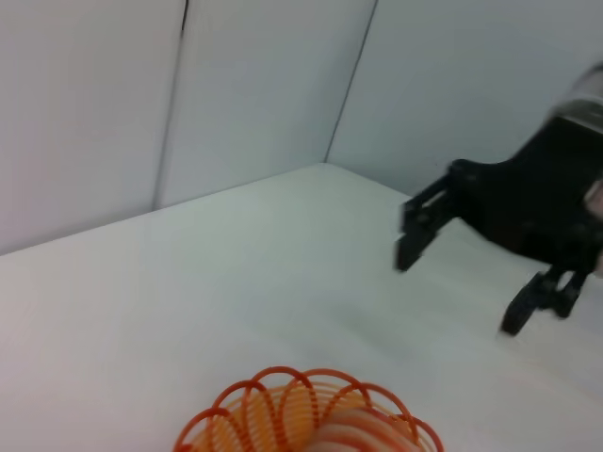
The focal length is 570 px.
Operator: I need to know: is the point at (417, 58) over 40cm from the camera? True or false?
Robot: true
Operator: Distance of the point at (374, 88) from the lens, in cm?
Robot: ~82.9cm
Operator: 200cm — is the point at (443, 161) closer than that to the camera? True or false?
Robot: true
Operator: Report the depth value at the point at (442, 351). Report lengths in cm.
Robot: ~48.6cm
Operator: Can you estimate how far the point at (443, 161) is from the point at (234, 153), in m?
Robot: ~0.327m
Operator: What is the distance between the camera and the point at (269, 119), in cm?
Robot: ~68.8cm
